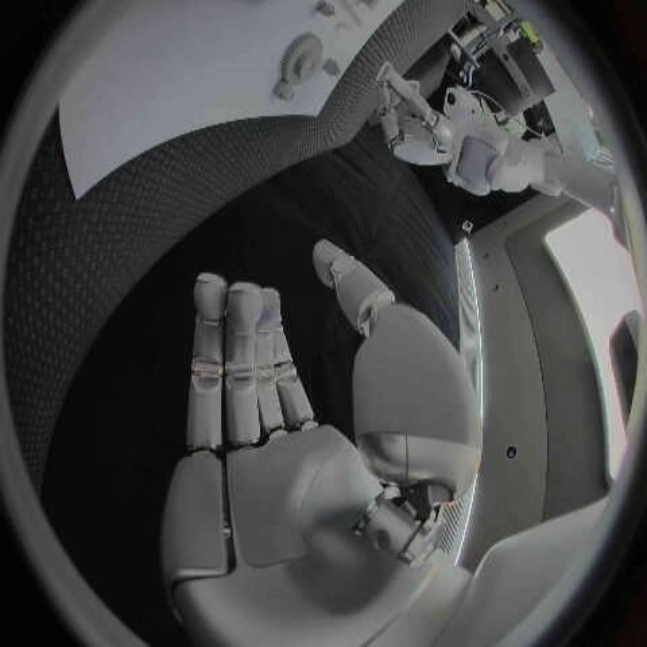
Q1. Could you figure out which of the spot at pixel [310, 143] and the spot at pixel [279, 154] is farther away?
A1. the spot at pixel [310, 143]

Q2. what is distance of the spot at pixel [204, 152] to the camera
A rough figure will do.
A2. 150mm

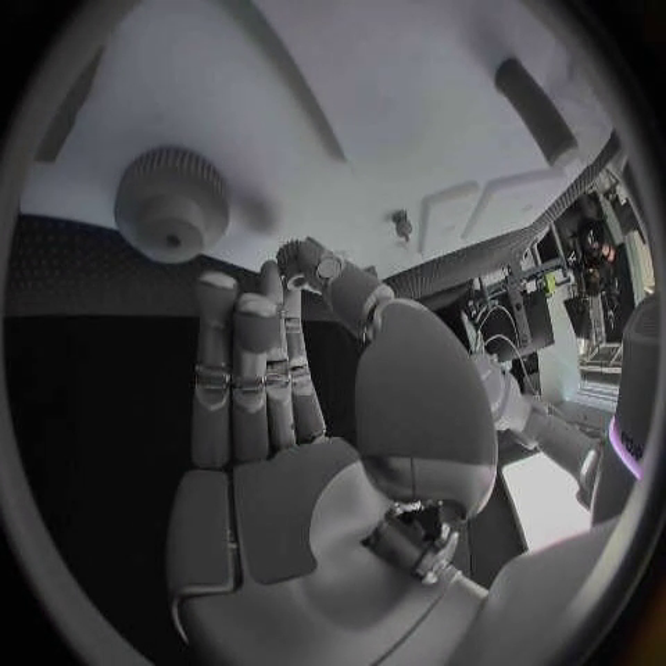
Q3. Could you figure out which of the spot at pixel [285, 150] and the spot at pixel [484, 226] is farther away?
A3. the spot at pixel [484, 226]

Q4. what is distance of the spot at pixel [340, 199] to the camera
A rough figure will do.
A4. 112mm

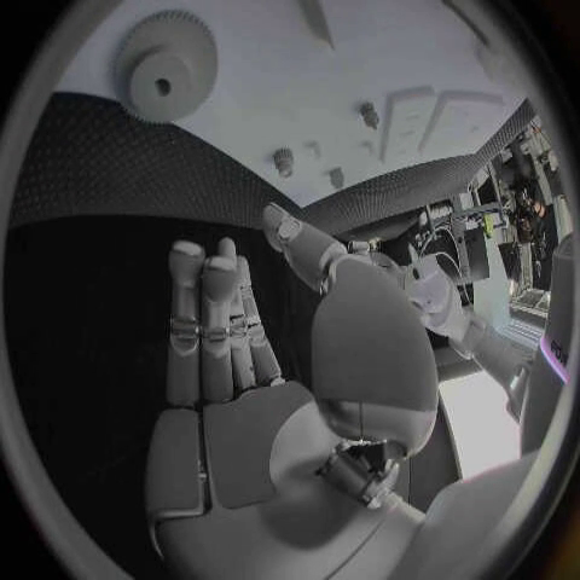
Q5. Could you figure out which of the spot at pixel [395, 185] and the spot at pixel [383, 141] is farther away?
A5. the spot at pixel [395, 185]

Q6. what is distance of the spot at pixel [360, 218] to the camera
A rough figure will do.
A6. 527mm

